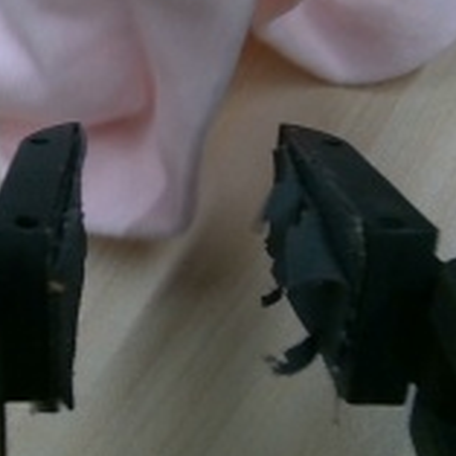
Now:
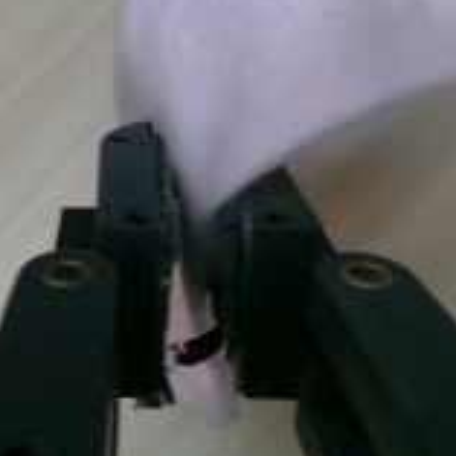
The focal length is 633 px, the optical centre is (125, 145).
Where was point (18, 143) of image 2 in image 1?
out of view
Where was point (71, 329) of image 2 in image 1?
on the gripper
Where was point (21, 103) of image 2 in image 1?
out of view
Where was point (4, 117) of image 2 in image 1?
out of view
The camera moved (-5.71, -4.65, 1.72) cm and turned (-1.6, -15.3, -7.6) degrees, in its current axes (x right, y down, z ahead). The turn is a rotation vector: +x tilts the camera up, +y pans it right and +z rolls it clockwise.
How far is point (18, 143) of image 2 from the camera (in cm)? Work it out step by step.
In image 1: out of view, so can't triangulate
Depth by eye ≈ 19.7 cm
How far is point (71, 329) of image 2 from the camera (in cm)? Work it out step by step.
In image 1: it moves with the camera, so can't triangulate
Depth by eye ≈ 6.4 cm
